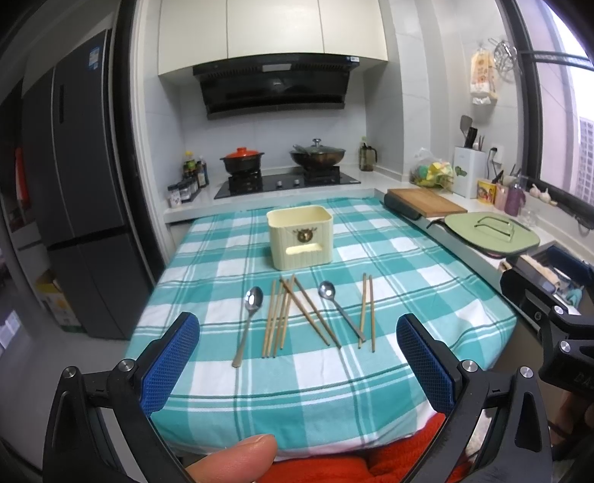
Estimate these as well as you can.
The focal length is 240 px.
The distance between the lens and pixel <178, 287> is 55.8 cm.
From the camera's viewpoint, the closer of pixel <287, 354> and pixel <441, 104> is pixel <287, 354>.
Depth-wise, pixel <405, 181> exceeds pixel <104, 188> by 37.5 cm.
Ranking pixel <129, 205> and pixel <368, 271> by depth, the farther comes out as pixel <129, 205>.
The distance of pixel <368, 271> from pixel <405, 181> is about 84.9 cm.
